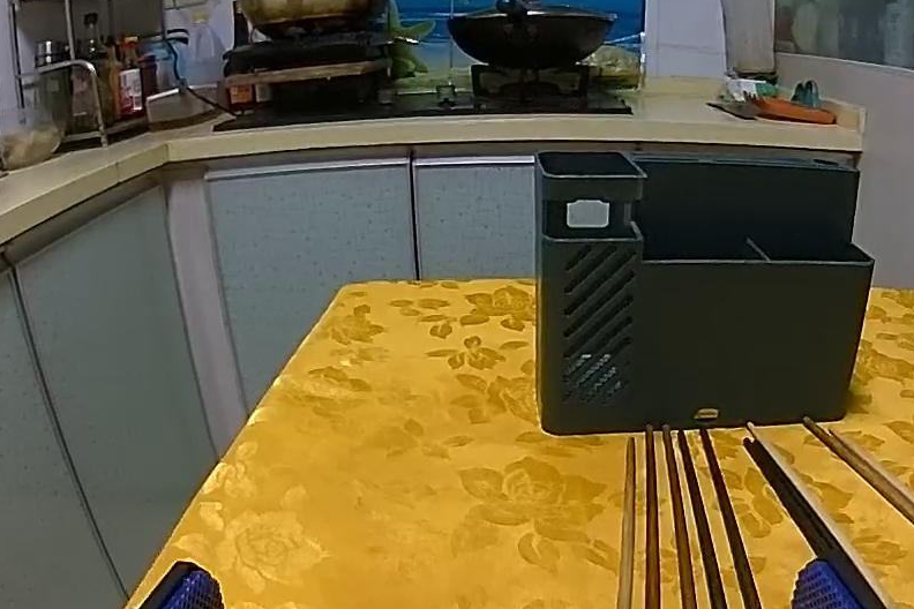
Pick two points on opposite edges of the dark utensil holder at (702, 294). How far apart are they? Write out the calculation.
Real size ≈ 16.6 cm
Opposite edges: (705, 159), (705, 425)
Apparent size = 425 - 159 = 266 px
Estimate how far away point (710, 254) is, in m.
0.432
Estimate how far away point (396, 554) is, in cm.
34.4
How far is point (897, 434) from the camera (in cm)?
42.7
